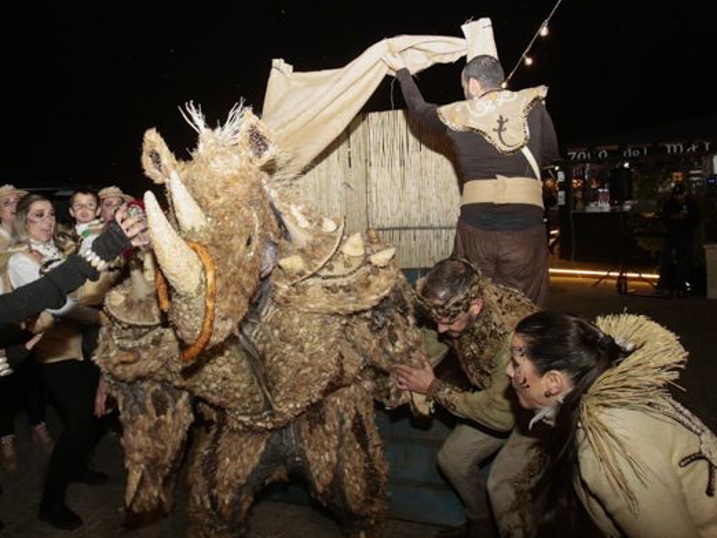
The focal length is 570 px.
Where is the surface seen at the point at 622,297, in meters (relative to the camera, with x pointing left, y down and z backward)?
(-4.39, 0.47, -10.16)

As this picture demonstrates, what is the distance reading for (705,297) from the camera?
993cm

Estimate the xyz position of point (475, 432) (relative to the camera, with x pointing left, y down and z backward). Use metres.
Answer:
(-0.64, 0.91, -3.32)

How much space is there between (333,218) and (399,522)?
6.94 ft

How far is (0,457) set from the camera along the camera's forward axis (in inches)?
189

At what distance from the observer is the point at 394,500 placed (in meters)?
3.75

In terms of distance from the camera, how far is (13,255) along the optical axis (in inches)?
146

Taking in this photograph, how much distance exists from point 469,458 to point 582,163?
45.1 ft

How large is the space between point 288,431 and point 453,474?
1035mm

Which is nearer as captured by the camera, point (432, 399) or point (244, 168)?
point (244, 168)

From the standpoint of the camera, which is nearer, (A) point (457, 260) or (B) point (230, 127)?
(B) point (230, 127)

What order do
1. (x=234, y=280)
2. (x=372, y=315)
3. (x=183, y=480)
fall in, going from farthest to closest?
(x=183, y=480), (x=372, y=315), (x=234, y=280)

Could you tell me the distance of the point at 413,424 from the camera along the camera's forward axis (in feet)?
12.6

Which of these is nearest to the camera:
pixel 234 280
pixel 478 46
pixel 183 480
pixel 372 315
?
pixel 234 280

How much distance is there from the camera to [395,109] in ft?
13.6

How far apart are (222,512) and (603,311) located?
25.3ft

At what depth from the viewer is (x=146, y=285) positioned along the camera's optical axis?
2.62m

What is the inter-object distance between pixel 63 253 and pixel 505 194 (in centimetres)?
345

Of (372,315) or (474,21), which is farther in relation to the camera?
(474,21)

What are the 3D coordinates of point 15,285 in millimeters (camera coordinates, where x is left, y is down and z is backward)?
(2309, 111, -3654)

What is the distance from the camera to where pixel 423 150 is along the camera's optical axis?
4.07 meters

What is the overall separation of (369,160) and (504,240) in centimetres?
121

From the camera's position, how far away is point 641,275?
11856 mm
